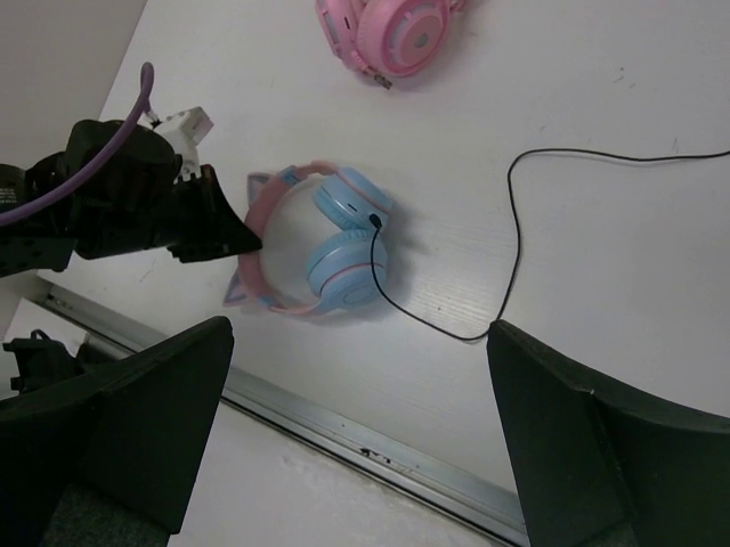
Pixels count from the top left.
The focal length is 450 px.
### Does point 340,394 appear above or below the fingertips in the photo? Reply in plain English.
Point 340,394 appears below the fingertips in the photo.

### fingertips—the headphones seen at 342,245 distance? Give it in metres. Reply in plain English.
0.29 m in a straight line.

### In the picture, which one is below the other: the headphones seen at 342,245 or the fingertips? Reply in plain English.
In the picture, the fingertips are below the headphones seen at 342,245.

